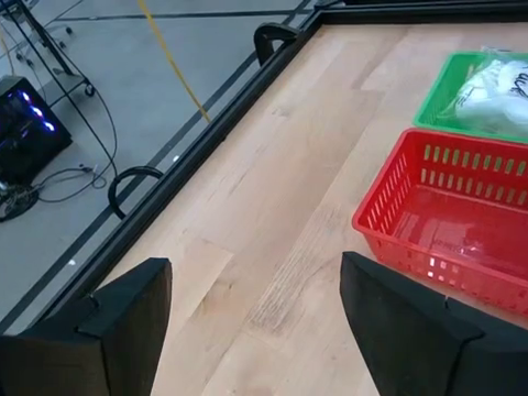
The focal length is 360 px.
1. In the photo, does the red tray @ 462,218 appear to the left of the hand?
no
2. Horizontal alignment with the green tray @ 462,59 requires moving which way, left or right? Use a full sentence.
Compared with the jaws, the green tray @ 462,59 is off to the right.
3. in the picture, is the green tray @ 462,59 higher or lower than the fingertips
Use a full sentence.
The green tray @ 462,59 is higher in the picture.
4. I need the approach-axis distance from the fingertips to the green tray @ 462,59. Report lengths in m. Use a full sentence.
The gripper's remaining advance to be level with the green tray @ 462,59 is 0.268 m.
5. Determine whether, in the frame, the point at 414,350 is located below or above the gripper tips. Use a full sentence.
In the frame, the point at 414,350 is below the gripper tips.
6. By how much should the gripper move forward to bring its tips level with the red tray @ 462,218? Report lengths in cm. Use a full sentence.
The remaining forward travel before the fingers are even with the red tray @ 462,218 is 16.9 cm.
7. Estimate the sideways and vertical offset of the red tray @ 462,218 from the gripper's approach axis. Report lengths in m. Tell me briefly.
Move the gripper 0.184 m right and 0.055 m down.
